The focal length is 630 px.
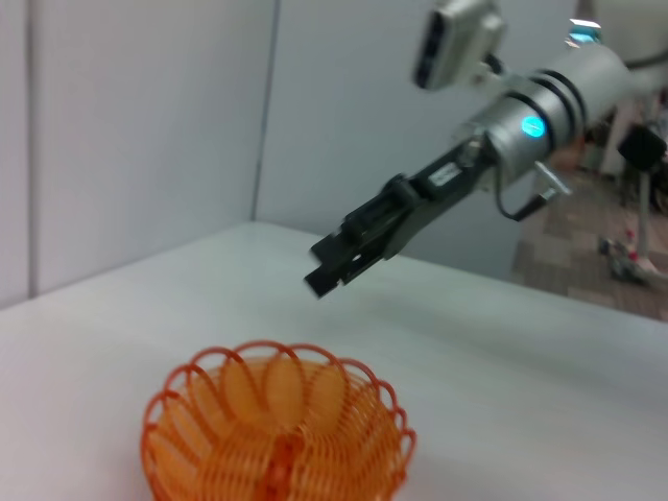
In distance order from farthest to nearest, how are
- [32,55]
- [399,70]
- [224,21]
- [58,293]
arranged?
[399,70] > [224,21] > [58,293] > [32,55]

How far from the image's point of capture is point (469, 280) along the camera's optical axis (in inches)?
30.25

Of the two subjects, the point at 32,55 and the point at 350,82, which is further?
the point at 350,82

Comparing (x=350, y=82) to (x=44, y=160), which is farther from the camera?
(x=350, y=82)

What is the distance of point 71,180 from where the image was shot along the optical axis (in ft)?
1.749

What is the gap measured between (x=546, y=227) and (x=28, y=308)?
14.278ft

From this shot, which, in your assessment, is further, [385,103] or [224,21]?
[385,103]

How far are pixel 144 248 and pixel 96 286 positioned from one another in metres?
0.096

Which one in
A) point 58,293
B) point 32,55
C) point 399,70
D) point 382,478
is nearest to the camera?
point 382,478

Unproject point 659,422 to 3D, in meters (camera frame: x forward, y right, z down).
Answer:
(0.488, 0.252, 0.128)

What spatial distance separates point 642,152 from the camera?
3.601 meters

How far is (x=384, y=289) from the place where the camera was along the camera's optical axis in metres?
0.685

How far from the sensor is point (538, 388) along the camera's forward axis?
513 millimetres

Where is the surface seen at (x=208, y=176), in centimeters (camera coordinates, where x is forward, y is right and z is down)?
(73.8, -13.8, -8.9)

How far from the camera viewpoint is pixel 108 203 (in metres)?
0.586

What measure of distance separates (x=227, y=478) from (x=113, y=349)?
7.24 inches

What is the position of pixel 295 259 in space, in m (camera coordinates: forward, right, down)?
(0.744, -0.037, 0.007)

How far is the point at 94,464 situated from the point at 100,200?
0.969ft

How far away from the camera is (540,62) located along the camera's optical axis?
77.4 cm

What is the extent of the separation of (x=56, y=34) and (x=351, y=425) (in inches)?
13.98

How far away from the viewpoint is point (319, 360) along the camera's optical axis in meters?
0.497

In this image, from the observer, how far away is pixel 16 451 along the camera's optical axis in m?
0.340

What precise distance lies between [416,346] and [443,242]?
13.50 inches
